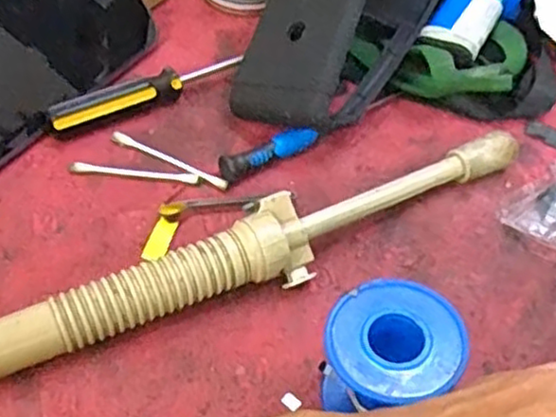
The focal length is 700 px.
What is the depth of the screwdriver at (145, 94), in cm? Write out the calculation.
Edge pixels: (47, 123), (242, 60)
Real size across the line of sight: about 12.0 cm
Size in pixels = sqrt((242 - 47)^2 + (123 - 60)^2) = 205 px
Depth = focal length * real size / size in pixels = 700 * 12.0 / 205 = 41.0 cm
